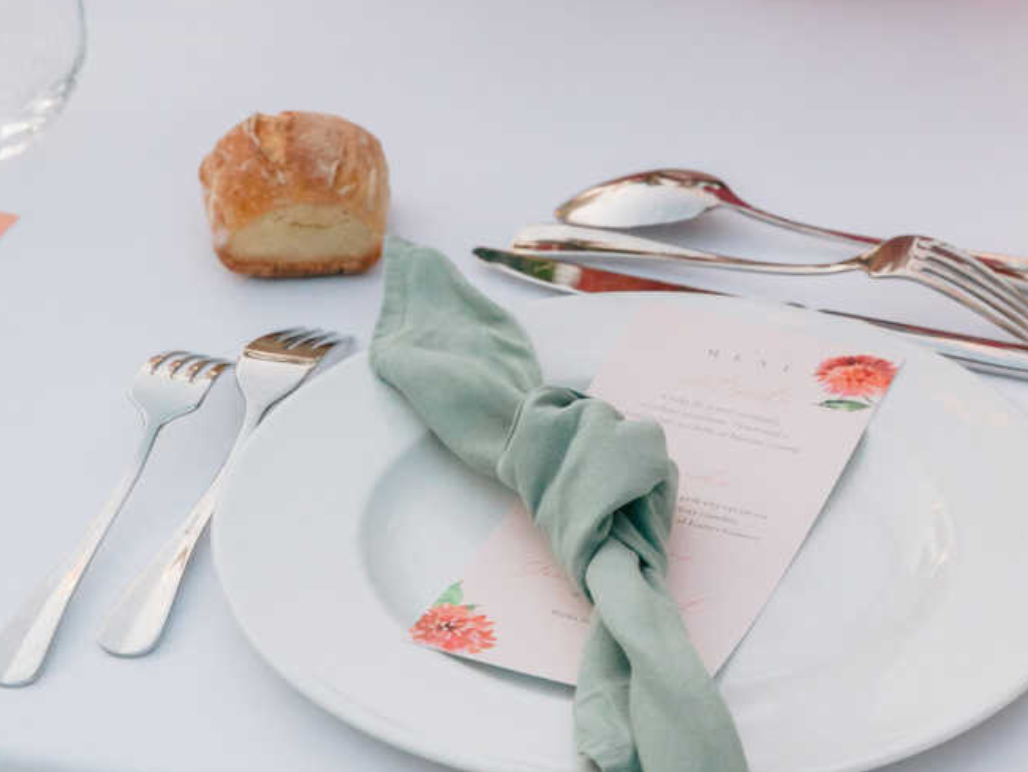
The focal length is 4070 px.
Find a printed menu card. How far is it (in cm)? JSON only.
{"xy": [729, 488], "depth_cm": 125.6}
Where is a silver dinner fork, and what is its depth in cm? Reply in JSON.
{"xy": [873, 261], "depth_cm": 137.9}
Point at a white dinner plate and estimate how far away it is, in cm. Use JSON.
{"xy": [805, 673], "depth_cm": 118.1}
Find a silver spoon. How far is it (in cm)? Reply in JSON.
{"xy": [709, 192], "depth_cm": 141.4}
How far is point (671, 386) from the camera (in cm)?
130.2
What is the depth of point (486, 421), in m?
1.262
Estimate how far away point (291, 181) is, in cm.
136.4
